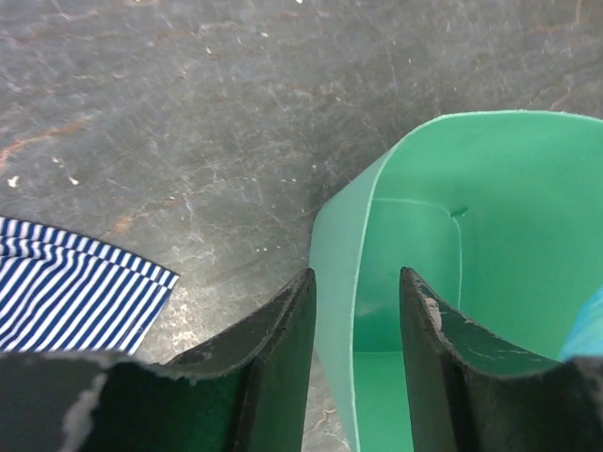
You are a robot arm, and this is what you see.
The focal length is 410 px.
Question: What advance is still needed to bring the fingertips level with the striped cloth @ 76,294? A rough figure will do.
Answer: 0.11 meters

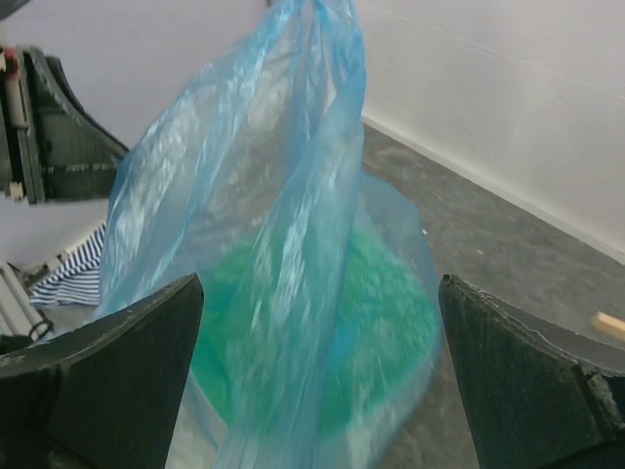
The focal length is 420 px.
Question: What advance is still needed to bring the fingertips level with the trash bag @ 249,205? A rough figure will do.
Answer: 0.08 meters

